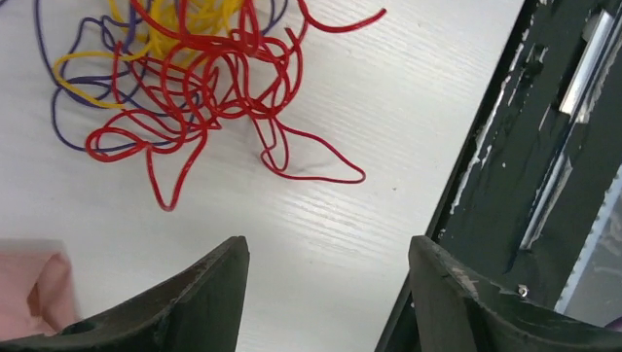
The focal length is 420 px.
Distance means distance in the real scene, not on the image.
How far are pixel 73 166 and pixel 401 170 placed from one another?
185 mm

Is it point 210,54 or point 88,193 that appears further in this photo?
point 88,193

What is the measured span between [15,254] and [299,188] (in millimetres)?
152

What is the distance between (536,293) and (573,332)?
267 millimetres

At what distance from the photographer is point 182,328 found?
81 mm

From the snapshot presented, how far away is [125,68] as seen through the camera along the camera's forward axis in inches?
8.67

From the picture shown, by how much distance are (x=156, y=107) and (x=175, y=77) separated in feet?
0.07

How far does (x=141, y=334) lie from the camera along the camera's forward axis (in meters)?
0.07

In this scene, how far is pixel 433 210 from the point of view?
272 millimetres

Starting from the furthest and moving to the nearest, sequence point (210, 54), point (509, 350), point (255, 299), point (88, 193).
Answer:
point (255, 299), point (88, 193), point (210, 54), point (509, 350)

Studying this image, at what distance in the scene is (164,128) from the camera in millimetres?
228

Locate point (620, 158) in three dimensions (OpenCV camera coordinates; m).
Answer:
(0.223, -0.013, 0.289)

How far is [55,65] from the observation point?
0.708 feet

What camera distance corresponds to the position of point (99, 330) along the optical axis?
0.237ft

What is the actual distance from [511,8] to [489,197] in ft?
0.40

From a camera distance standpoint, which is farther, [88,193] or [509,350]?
[88,193]

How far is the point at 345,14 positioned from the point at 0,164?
0.20 m

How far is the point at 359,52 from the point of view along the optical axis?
243mm

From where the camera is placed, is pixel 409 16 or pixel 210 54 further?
pixel 409 16

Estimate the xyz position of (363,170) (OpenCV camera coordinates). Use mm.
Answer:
(33, -3, 257)

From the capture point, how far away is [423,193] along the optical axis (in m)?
0.27

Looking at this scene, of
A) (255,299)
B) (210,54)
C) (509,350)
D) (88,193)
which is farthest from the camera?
(255,299)

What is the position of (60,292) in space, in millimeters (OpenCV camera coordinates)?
(-135, 63, 231)
